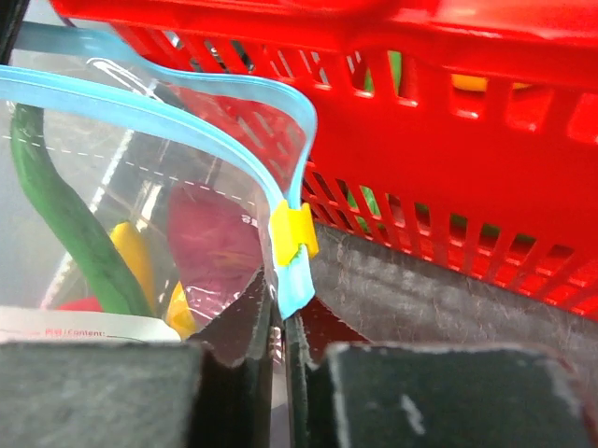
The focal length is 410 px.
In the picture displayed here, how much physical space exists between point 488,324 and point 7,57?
1.002 ft

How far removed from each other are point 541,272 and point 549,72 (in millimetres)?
155

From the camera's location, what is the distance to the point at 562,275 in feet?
0.66

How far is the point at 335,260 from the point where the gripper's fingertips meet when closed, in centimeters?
16.8

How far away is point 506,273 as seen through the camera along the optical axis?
0.770ft

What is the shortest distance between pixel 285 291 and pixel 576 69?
0.257 feet

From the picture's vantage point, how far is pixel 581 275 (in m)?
0.19

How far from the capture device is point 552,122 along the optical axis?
10.5cm

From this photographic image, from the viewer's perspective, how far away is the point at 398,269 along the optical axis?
29.8 centimetres

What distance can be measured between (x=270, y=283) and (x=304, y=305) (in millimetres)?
19

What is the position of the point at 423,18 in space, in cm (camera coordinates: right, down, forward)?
(2.6, -4.3, 8.6)

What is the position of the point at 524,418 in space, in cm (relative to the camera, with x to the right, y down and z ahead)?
(1.7, 1.5, 3.1)

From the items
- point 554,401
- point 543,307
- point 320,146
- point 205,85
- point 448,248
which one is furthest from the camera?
point 543,307

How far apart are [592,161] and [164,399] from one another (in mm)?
127

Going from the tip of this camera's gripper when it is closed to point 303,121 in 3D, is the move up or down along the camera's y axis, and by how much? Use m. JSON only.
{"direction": "up", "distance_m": 0.052}

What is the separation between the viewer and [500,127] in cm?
11.5

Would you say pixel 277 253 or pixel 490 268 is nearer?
pixel 277 253

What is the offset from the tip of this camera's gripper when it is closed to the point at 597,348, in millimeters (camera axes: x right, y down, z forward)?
(187, 58, 98)

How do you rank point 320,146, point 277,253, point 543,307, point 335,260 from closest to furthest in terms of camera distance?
point 277,253, point 320,146, point 543,307, point 335,260

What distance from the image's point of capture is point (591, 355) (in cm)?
24.7

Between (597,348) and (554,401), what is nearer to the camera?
(554,401)

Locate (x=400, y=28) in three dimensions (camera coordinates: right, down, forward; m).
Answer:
(0.022, -0.042, 0.088)

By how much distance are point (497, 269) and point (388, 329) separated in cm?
8.4

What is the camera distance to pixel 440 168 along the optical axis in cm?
15.1

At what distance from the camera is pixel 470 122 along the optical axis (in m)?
0.12

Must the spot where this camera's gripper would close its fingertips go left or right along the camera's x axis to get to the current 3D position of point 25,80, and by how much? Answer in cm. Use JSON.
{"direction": "left", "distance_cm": 7.6}
